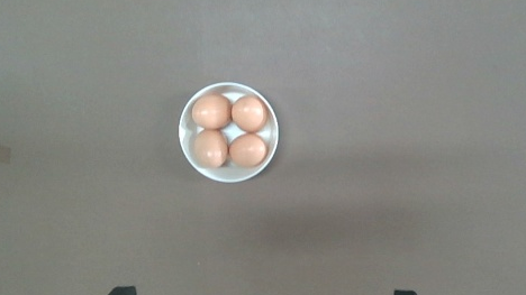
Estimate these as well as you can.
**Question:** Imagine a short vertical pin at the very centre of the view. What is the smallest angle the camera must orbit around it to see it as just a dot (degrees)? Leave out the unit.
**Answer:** 10

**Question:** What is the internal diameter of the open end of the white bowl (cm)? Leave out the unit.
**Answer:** 11.2

